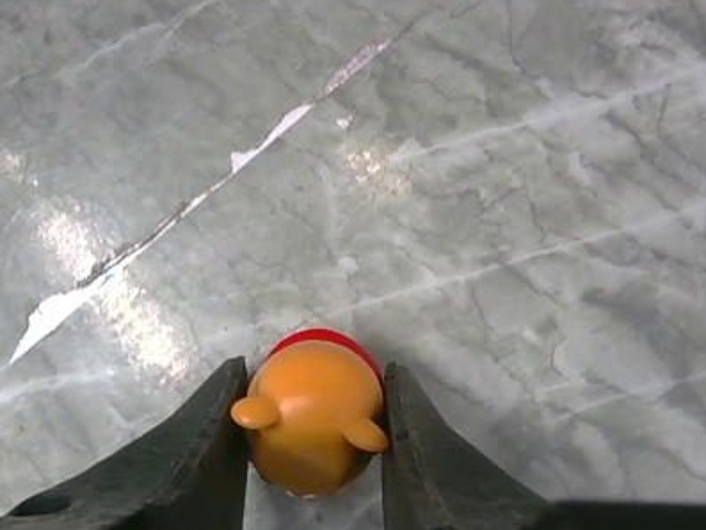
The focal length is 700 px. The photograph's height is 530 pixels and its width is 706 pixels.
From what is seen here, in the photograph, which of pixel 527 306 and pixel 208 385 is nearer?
pixel 208 385

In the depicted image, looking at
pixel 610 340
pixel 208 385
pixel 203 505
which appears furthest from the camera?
pixel 610 340

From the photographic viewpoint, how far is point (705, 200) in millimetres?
154

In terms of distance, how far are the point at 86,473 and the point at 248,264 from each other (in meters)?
0.076

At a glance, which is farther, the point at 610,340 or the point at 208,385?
the point at 610,340

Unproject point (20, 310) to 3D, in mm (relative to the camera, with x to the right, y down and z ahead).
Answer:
(-76, 10, 157)

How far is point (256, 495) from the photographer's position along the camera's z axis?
0.153 metres

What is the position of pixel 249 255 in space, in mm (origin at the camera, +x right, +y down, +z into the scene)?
(-23, -2, 156)

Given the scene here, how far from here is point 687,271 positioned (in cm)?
15.3

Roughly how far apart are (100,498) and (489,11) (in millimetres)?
131

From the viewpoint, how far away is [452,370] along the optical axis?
0.153 m

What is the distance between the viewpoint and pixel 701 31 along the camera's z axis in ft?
0.514

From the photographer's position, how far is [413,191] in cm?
15.6

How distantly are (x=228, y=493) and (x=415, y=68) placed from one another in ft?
0.332

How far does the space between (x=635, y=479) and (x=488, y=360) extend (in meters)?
0.041

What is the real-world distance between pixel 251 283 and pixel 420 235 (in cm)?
3.9

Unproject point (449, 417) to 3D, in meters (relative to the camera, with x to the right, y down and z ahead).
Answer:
(0.021, 0.033, 0.153)

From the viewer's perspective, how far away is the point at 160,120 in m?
0.159

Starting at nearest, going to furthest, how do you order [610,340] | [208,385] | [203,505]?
[203,505], [208,385], [610,340]

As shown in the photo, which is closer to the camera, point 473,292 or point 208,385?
point 208,385

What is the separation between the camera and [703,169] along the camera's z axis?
155 millimetres

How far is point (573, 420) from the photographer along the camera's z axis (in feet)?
0.498

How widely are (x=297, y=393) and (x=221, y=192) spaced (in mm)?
64
